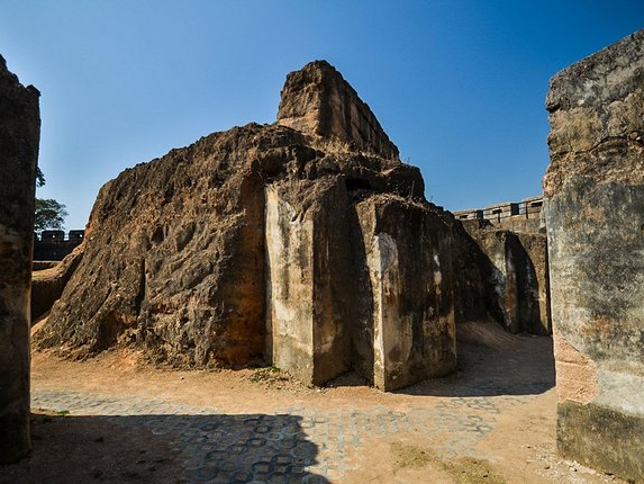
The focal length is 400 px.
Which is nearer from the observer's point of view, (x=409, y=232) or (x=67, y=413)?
(x=67, y=413)

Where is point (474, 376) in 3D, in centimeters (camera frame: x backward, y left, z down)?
(-818, -308, 271)

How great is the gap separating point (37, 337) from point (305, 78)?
11.4 metres

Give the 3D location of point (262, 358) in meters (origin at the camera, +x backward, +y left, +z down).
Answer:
(-8.67, 1.31, 2.53)

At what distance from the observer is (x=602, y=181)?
163 inches

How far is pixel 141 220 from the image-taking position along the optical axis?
1100 centimetres

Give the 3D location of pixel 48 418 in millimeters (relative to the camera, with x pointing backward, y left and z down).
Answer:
(-5641, 3942, 2535)

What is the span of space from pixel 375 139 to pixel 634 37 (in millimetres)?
14533

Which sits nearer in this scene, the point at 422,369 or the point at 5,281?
the point at 5,281

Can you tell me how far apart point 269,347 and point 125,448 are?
13.0 feet

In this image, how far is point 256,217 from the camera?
9.06 m

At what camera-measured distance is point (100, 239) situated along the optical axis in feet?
40.2

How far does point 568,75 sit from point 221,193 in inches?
279

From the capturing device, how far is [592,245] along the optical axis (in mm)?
4160

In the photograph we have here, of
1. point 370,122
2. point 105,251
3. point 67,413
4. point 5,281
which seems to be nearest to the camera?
point 5,281

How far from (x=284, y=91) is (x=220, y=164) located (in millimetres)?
5955

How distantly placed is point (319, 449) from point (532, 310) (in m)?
10.8

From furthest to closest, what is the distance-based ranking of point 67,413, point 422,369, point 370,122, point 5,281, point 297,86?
point 370,122 > point 297,86 > point 422,369 > point 67,413 > point 5,281

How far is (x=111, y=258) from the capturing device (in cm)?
1112

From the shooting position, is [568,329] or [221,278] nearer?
[568,329]

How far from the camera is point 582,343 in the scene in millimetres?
4197

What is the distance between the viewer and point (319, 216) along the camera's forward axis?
762 centimetres

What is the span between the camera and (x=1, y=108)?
4.53 m
